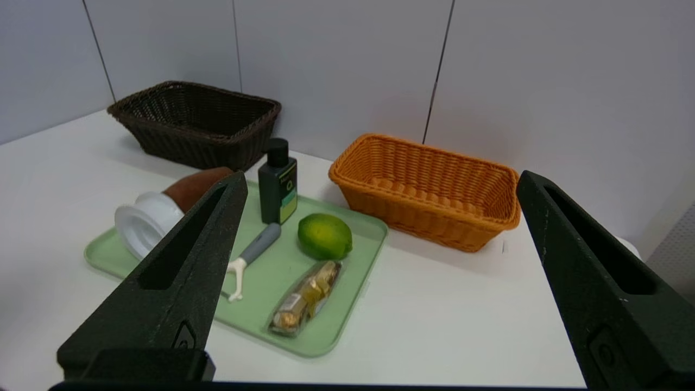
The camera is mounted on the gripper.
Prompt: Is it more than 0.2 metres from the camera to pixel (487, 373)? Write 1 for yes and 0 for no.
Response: 1

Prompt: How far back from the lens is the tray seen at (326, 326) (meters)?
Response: approximately 0.424 metres

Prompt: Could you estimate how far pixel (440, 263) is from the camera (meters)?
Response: approximately 0.537 metres

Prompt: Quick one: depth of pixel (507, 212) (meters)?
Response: approximately 0.534 metres

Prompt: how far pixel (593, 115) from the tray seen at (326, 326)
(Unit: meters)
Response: approximately 0.504 metres

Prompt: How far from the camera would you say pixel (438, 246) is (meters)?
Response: approximately 0.568 metres

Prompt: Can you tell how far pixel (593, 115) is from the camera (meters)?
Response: approximately 0.538 metres

